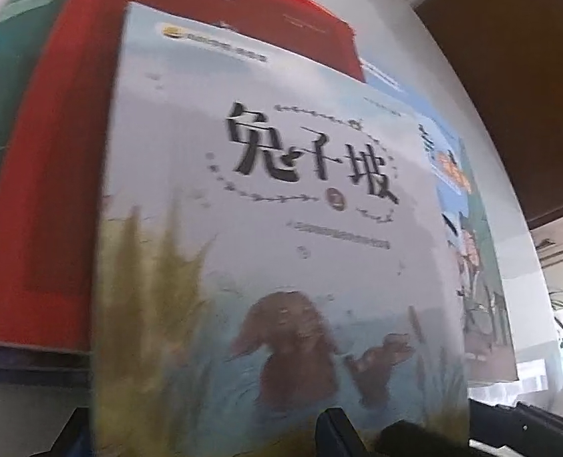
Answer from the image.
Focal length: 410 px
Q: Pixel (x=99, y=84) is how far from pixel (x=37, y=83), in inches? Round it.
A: ~1 in
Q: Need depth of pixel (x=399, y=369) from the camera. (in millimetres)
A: Looks like 147 mm.
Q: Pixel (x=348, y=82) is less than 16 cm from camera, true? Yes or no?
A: No.
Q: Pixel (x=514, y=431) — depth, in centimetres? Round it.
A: It's 16 cm away.
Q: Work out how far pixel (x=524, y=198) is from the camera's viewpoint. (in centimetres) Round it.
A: Close to 44 cm.
